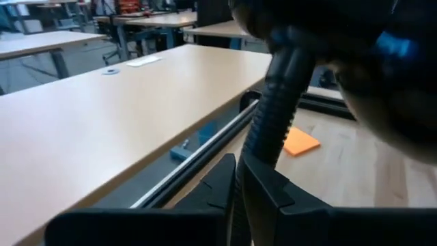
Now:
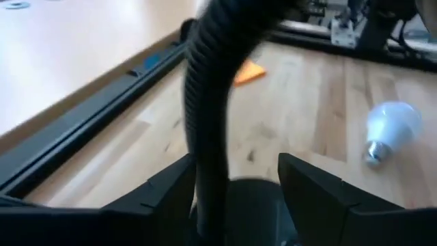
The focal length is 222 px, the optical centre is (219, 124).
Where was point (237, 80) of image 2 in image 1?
[293, 151]
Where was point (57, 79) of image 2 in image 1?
[141, 137]
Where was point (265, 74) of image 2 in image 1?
[320, 146]
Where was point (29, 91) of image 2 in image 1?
[121, 146]
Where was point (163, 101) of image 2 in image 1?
hidden
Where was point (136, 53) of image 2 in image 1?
[202, 117]
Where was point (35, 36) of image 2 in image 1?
[123, 97]
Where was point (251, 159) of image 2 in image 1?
hidden
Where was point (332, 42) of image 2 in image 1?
hidden
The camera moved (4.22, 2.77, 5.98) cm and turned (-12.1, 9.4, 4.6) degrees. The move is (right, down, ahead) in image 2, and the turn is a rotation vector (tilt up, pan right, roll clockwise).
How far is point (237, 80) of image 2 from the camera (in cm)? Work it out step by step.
In image 1: (293, 151)
Lens distortion: small
With the camera's turn undone = (293, 151) rotated by (12.1, -9.4, -4.6) degrees = (254, 99)
Parallax in y = 99 - 80 = 19 px
Pixels from centre = 99 - 124 = -25 px
Depth = (focal length × move down - pixels from centre × move ahead) / parallax = (222 × 2.77 - (-25) × 5.98) / 19 = (614.94 - (-149.5)) / 19 = 764.44 / 19 = 40.2 cm
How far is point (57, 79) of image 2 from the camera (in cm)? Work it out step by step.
In image 1: (141, 137)
Lens distortion: small
With the camera's turn undone = (141, 137) rotated by (12.1, -9.4, -4.6) degrees = (96, 97)
Parallax in x = 96 - 57 = 39 px
Pixels from centre = 96 - 219 = -123 px
Depth = (focal length × move right - pixels from centre × move ahead) / parallax = (222 × 4.22 - (-123) × 5.98) / 39 = (936.84 - (-735.54)) / 39 = 1672.38 / 39 = 42.9 cm
